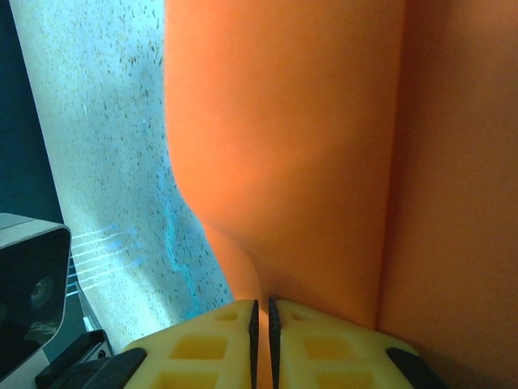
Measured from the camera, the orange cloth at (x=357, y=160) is 0.064 metres away.
